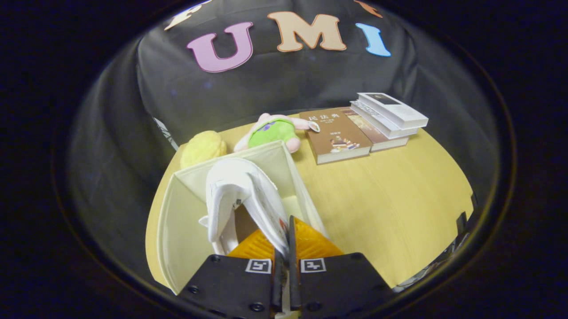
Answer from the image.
### Could you figure out which of the point at (298, 248) and the point at (198, 225) is farther away?
It would be the point at (198, 225).

### Give me the range from the camera to the point at (327, 219). In m, please.
About 0.275 m.

### If I'm looking through this camera, how far away is the point at (274, 68), in m?
About 0.540 m.

### Compute the depth of the point at (371, 173) in camera coordinates. In m, please.
Roughly 0.341 m.

### What's the extra depth of the point at (393, 148) beyond the point at (399, 120), in m?
The point at (393, 148) sits 0.052 m further back.

